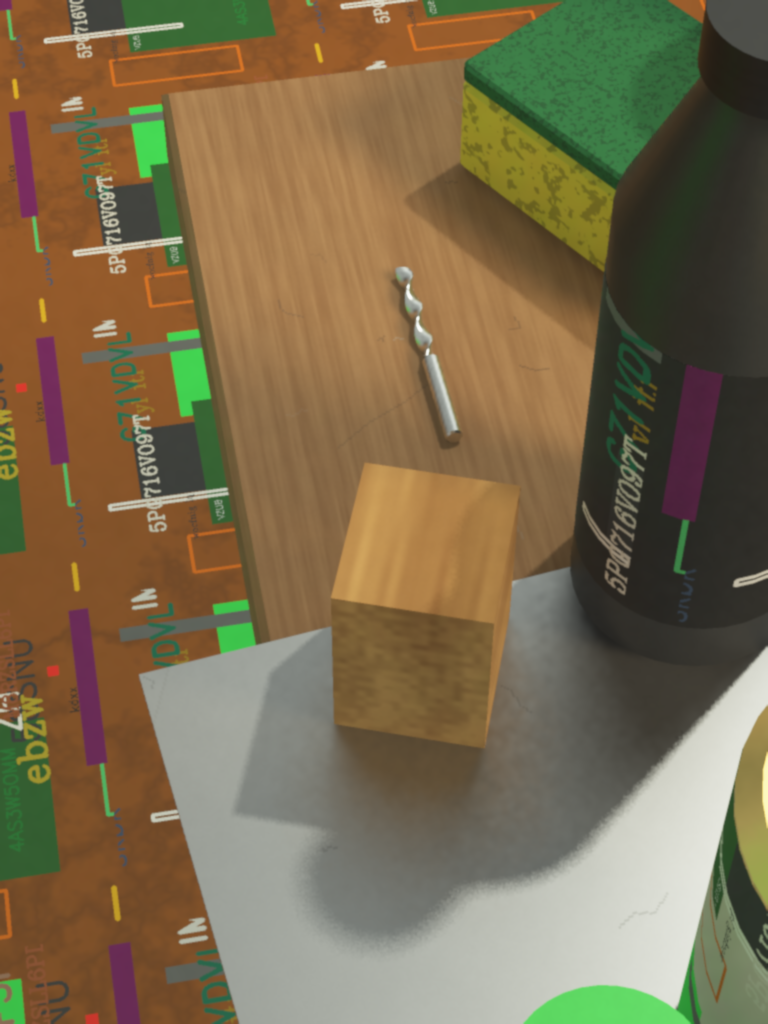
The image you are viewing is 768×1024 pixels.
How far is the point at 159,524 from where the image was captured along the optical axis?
1294 mm

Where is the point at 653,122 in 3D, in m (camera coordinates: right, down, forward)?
(0.069, -0.100, 0.566)

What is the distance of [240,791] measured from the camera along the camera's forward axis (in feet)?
1.587

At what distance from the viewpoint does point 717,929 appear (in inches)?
14.90

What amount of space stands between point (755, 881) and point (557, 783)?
13.6 centimetres

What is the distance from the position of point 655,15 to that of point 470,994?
27.6 cm

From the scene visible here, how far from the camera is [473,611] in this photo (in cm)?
45.5

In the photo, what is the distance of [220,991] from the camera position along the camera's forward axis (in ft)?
3.648

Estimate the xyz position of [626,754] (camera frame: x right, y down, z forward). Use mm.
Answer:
(54, 54, 490)

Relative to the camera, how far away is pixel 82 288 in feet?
4.630

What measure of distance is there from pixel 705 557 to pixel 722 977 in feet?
0.381

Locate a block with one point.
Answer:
(423, 604)

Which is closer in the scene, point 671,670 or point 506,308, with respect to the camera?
point 671,670

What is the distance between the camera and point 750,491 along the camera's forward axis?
45.4 cm

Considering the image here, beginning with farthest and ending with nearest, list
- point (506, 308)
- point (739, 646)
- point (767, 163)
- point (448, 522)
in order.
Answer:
point (506, 308) → point (739, 646) → point (448, 522) → point (767, 163)

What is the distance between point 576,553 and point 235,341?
11.5 centimetres

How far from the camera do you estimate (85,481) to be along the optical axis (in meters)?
1.314

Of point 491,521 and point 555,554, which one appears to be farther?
point 555,554
